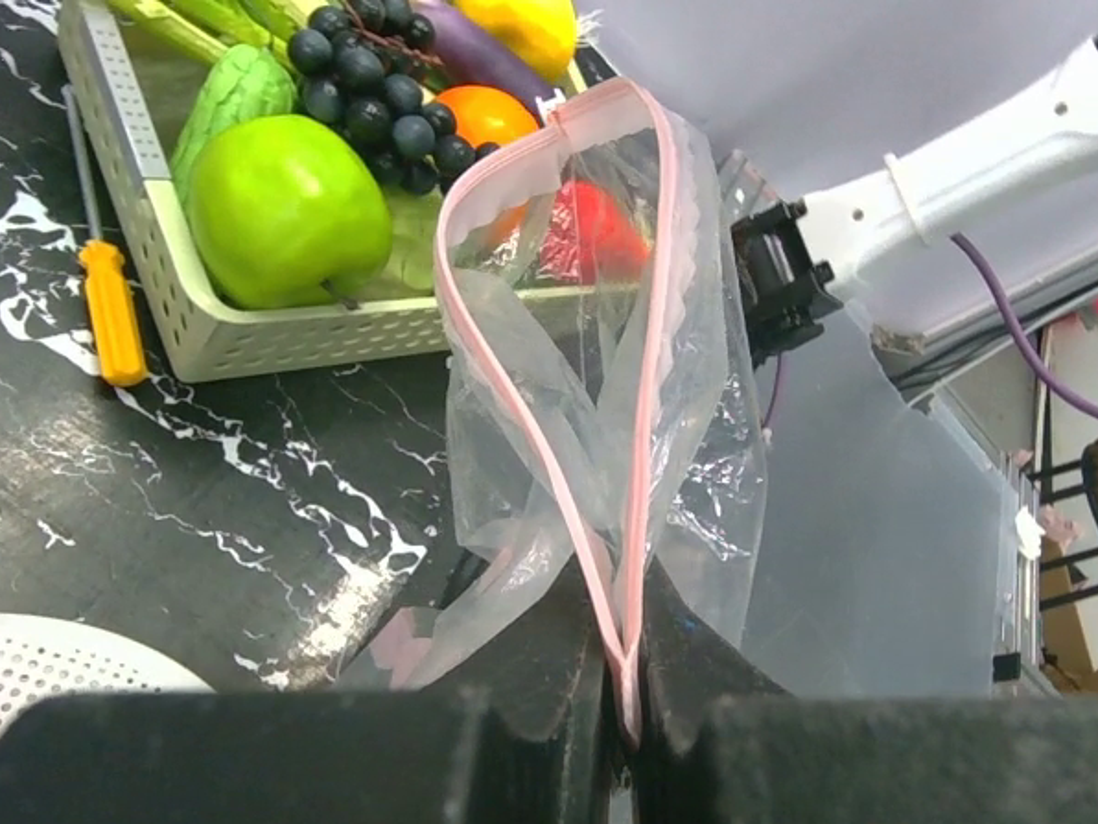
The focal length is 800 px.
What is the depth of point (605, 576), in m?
0.111
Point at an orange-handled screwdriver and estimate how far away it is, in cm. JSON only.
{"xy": [111, 314], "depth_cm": 34.7}
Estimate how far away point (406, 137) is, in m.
0.335
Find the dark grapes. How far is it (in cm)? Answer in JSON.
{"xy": [356, 83], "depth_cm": 32.6}
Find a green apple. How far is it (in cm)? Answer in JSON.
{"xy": [290, 207], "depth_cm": 29.9}
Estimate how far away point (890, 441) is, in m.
0.823
